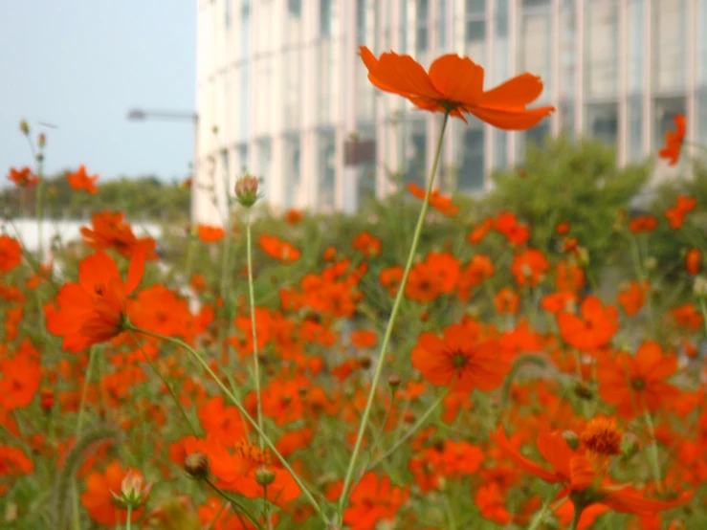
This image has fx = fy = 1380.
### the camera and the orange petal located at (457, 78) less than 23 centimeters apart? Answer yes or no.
no

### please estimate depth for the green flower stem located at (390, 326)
41.1 centimeters from the camera.

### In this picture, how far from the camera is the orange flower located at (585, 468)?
I'd estimate 40.3 centimeters.

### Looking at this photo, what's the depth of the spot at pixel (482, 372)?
I'd say 52.3 centimeters.

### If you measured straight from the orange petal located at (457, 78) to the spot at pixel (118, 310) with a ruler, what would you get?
Roughly 13.4 centimeters in a straight line.

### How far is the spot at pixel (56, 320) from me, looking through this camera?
Its depth is about 45.8 centimeters.

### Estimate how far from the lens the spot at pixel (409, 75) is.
The depth is 44.8 centimeters.

